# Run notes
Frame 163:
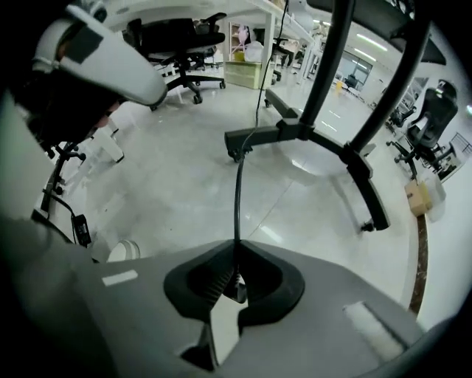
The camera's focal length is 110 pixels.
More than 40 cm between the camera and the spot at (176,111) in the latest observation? yes
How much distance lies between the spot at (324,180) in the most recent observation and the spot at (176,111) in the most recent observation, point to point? about 85.8 cm
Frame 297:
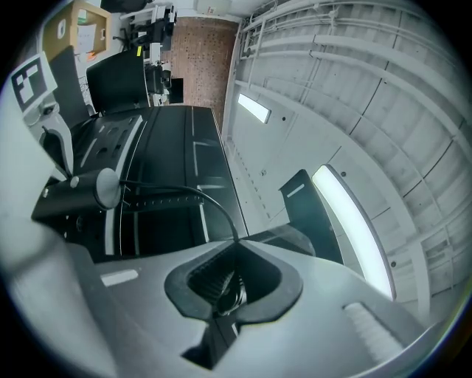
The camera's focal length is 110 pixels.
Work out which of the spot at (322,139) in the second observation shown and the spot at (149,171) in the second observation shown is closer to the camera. the spot at (149,171) in the second observation shown
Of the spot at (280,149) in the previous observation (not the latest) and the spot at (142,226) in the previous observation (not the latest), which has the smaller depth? the spot at (142,226) in the previous observation (not the latest)
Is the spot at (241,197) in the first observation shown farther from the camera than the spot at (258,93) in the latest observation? no
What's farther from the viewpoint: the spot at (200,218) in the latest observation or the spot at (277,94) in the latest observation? the spot at (277,94) in the latest observation
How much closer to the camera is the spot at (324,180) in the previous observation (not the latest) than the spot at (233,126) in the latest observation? 294.7 cm
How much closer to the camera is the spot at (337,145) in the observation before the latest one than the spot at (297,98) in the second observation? 84.0 cm
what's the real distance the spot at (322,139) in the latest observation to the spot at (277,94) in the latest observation about 83.9 cm
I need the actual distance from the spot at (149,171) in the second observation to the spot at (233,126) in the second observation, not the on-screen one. about 360.2 cm
